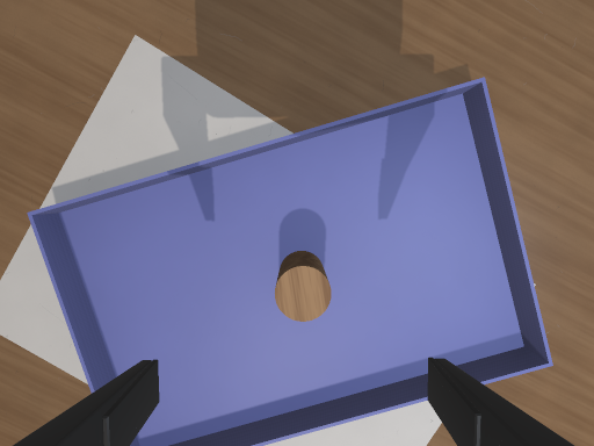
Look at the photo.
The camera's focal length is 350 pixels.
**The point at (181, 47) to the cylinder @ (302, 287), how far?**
They're about 17.7 cm apart.

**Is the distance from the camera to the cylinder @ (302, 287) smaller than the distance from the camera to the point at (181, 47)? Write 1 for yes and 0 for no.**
1

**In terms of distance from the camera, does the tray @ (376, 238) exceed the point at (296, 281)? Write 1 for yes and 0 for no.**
1

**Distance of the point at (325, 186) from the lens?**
Its depth is about 23.6 cm.

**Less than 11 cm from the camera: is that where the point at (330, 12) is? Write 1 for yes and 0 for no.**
0

